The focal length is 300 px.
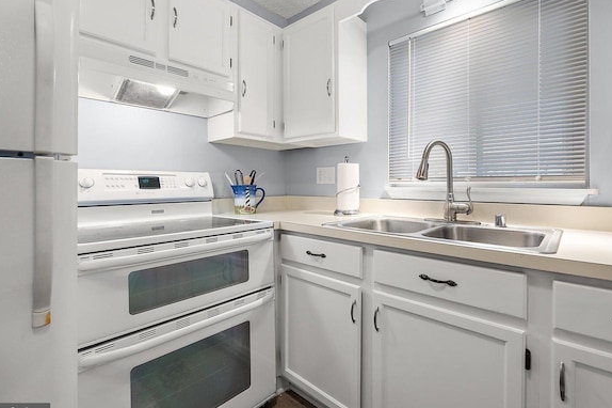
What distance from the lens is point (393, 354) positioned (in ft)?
3.93

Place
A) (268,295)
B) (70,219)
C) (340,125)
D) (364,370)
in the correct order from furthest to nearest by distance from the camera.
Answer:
1. (340,125)
2. (268,295)
3. (364,370)
4. (70,219)

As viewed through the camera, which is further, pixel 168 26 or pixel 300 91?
pixel 300 91

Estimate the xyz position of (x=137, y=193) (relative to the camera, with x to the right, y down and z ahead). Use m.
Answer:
(-0.88, -0.05, 1.64)

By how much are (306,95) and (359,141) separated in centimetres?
47

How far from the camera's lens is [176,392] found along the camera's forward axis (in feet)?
4.14

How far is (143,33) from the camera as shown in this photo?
1463 millimetres

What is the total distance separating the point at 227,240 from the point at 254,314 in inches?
15.9

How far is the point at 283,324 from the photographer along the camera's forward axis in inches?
65.9

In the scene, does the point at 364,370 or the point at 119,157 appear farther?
the point at 119,157

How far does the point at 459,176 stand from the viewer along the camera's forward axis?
167cm

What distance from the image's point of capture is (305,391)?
1.58 metres

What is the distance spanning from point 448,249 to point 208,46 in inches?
63.3

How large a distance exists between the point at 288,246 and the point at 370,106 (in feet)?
3.68

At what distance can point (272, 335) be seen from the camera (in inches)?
62.7

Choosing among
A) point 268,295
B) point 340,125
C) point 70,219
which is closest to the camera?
point 70,219

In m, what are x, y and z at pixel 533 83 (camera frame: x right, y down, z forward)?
(1.09, -0.57, 1.41)

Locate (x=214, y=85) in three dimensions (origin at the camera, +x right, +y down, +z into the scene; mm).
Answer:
(-509, -663, 1725)

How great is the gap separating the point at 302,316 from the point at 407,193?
95cm

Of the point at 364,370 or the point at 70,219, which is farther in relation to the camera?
the point at 364,370

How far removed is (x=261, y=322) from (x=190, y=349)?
36 cm

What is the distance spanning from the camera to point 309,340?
5.04ft

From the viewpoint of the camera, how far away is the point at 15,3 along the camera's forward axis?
67cm
